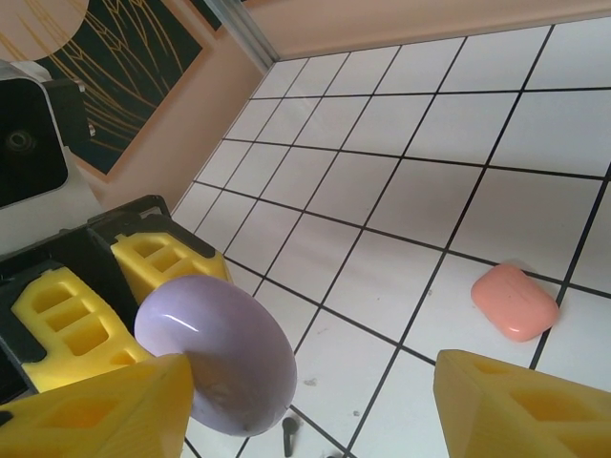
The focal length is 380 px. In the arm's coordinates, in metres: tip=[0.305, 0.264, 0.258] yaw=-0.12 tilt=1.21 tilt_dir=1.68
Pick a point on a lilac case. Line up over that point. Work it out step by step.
Lilac case: pixel (215, 353)
Going straight down, the gripper lands: below the image
Gap right in the image ≈ -0.013 m
Gap up in the image ≈ 0.001 m
Image right, in the arm's axes = (cos(yaw), sin(yaw)) = (cos(-0.12), sin(-0.12)) = (0.993, -0.120)
Image up, in the arm's axes = (-sin(yaw), cos(yaw)) = (0.120, 0.993)
Move = gap right × image right + gap up × image up = -0.013 × (0.993, -0.120) + 0.001 × (0.120, 0.993) = (-0.013, 0.003) m
Target = tip + move = (0.305, 0.264) + (-0.013, 0.003) = (0.292, 0.267) m
Length of the move = √((-0.013)² + 0.003²) = 0.013 m
Already lined up (within 0.02 m)? 0.013 < 0.02, so yes
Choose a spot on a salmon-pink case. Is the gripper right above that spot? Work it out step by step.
Salmon-pink case: pixel (515, 301)
Going straight down, the gripper lands: below the image
Gap right in the image ≈ 0.048 m
Gap up in the image ≈ 0.106 m
Image right, in the arm's axes = (cos(yaw), sin(yaw)) = (cos(-0.12), sin(-0.12)) = (0.993, -0.120)
Image up, in the arm's axes = (-sin(yaw), cos(yaw)) = (0.120, 0.993)
Move = gap right × image right + gap up × image up = 0.048 × (0.993, -0.120) + 0.106 × (0.120, 0.993) = (0.060, 0.099) m
Target = tip + move = (0.305, 0.264) + (0.060, 0.099) = (0.365, 0.363) m
Length of the move = √(0.060² + 0.099²) = 0.116 m
Lined up (within 0.02 m)? 0.116 ≥ 0.02, so no
